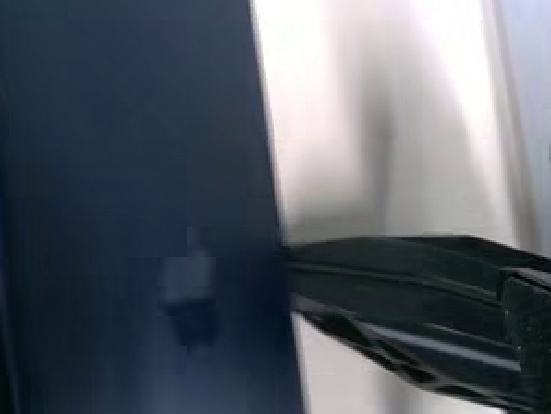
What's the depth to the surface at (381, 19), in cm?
20.3 cm, roughly.
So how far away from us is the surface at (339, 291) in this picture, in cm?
Somewhere near 14.5 cm.
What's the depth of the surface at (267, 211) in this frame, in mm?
It's 135 mm away.
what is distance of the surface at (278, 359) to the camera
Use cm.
Roughly 13.1 cm.
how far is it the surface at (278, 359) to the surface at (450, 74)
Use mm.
Approximately 136 mm.
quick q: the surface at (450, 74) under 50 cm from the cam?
Yes.
